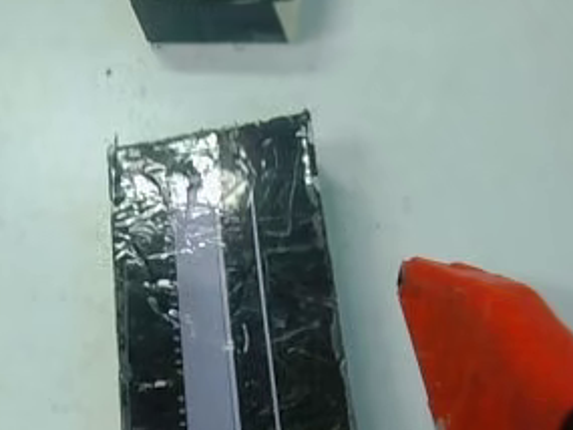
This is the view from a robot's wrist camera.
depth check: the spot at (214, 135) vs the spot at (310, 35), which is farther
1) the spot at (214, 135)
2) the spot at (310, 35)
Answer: 2
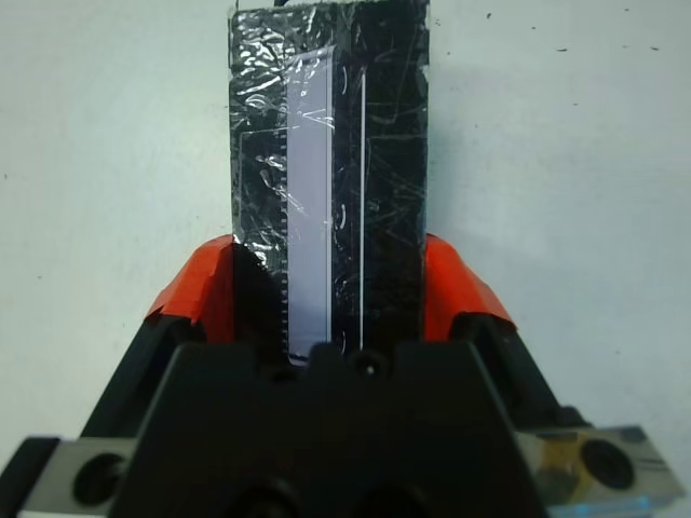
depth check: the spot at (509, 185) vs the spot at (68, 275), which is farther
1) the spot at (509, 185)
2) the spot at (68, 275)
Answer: 2
